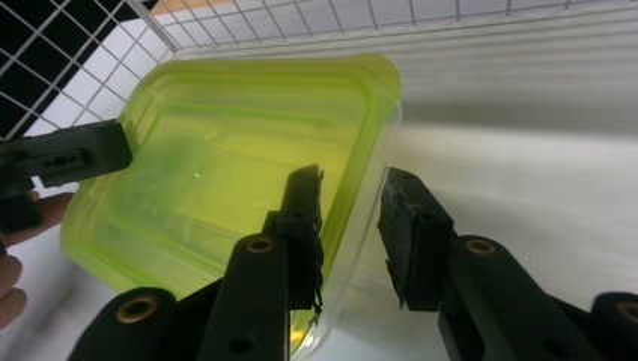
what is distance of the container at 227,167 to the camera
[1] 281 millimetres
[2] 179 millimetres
[2]
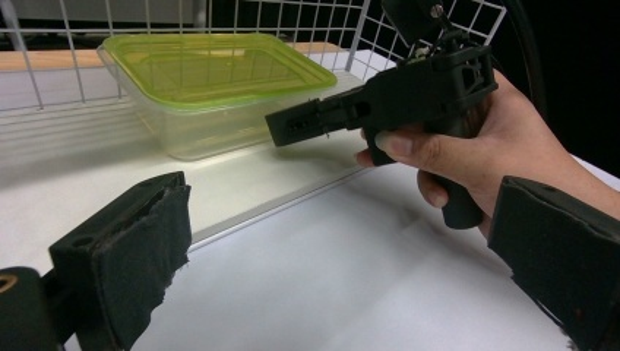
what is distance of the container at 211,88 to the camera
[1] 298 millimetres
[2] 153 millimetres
[1]
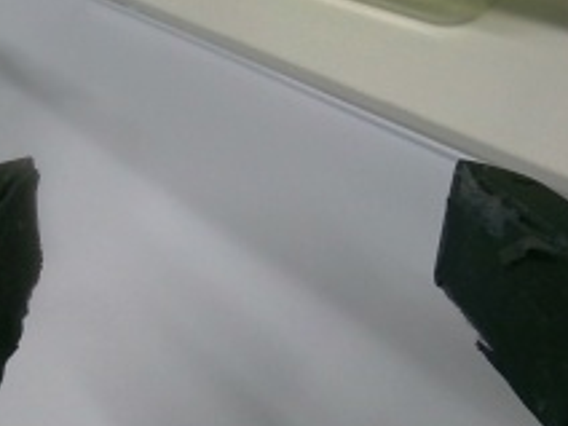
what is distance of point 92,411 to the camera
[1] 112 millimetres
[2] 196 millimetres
[2]
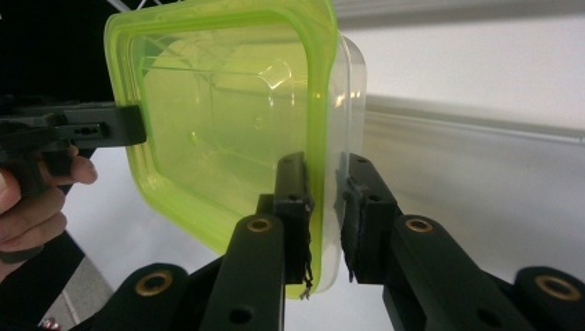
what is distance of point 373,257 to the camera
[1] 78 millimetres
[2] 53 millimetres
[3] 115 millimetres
[1]
